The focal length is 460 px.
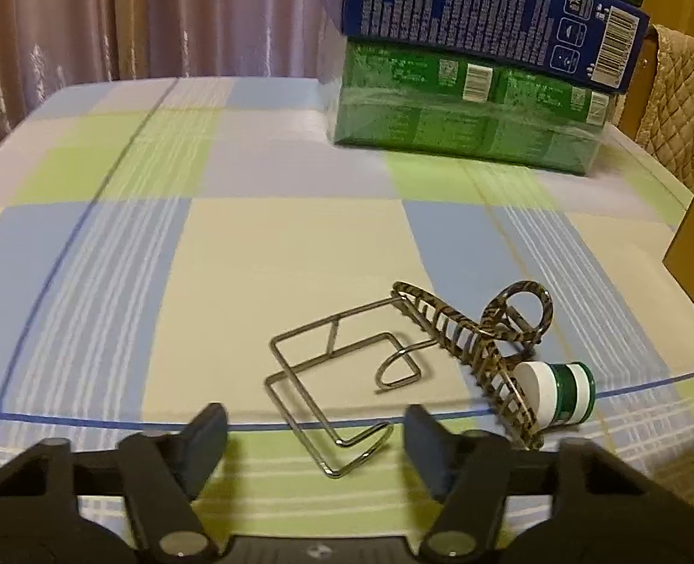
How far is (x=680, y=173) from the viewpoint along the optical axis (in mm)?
605

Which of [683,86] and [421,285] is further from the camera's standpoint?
[683,86]

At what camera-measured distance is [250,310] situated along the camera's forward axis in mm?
227

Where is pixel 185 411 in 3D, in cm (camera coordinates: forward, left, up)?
(17.9, 6.8, -5.4)

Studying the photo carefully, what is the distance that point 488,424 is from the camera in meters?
0.194

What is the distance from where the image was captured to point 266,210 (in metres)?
0.294

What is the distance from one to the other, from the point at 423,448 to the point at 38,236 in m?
0.264

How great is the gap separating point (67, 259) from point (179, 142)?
0.532ft

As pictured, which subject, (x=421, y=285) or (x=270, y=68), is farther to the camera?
(x=270, y=68)

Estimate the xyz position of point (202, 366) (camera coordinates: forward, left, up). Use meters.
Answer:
(0.197, 0.065, -0.038)

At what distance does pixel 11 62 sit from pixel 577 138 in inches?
58.53

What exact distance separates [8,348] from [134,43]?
3.835 feet

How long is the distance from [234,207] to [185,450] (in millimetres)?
211

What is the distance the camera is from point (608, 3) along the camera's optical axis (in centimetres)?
29.5

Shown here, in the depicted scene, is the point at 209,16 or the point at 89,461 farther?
the point at 209,16

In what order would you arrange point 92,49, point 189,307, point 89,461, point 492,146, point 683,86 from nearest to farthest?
point 89,461, point 189,307, point 492,146, point 683,86, point 92,49

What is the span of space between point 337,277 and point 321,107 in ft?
0.828

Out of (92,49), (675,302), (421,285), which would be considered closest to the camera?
(421,285)

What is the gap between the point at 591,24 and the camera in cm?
31.0

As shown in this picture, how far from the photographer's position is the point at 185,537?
0.058 meters

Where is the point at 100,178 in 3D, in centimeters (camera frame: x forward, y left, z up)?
(30.3, 18.4, 8.0)

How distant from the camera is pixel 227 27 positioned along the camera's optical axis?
44.19 inches

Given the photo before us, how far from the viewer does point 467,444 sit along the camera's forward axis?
4.34 inches
